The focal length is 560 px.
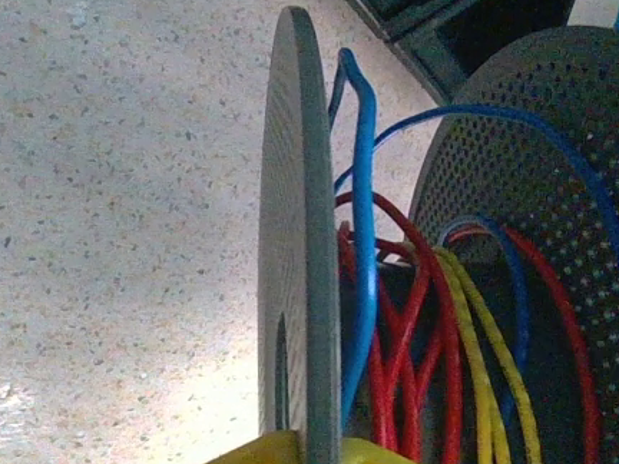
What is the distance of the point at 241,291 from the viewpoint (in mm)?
333

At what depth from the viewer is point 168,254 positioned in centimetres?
28.6

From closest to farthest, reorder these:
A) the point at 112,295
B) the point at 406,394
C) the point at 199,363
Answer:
the point at 406,394
the point at 112,295
the point at 199,363

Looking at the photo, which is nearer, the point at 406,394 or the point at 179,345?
the point at 406,394

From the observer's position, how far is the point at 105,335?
0.27 meters

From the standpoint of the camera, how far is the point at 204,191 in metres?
0.29

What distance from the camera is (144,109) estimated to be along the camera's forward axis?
0.26 m

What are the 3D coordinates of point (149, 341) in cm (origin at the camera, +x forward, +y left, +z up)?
(29.0, 8.4, -5.8)

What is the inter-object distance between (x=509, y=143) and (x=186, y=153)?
175 mm

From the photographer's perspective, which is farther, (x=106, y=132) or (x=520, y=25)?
(x=520, y=25)

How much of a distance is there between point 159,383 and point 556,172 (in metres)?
0.24

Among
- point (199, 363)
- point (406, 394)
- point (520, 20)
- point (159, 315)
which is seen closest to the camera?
point (406, 394)

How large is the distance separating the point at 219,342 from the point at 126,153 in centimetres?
12.9

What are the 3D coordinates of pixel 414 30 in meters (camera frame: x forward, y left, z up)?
(0.324, -0.060, 0.114)

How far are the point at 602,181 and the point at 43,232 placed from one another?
21.1cm

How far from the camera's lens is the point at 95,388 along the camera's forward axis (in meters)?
0.27

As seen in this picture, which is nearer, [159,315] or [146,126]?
[146,126]

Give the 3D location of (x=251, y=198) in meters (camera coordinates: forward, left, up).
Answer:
(0.321, 0.033, 0.019)

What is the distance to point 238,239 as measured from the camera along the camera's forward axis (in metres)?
0.32

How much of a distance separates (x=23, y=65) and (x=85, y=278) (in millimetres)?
94

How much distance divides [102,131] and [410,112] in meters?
0.25

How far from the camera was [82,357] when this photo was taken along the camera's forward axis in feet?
0.86

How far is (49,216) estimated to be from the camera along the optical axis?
23.6 centimetres
